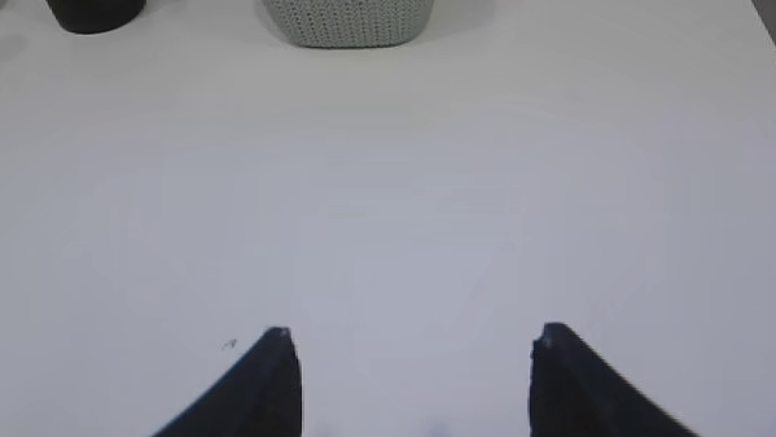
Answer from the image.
Prompt: In the wrist camera image, what side-to-side and up-down translation aligns the tool tip with the basket at (378, 7), in centimeters?
Response: 1.7 cm left, then 1.2 cm up.

Prompt: From the tips of the fingers, how far forward along the approach axis is the basket at (378, 7)?
[a] 21.4 cm [b] 5.7 cm [c] 11.0 cm [d] 41.3 cm
Response: [d]

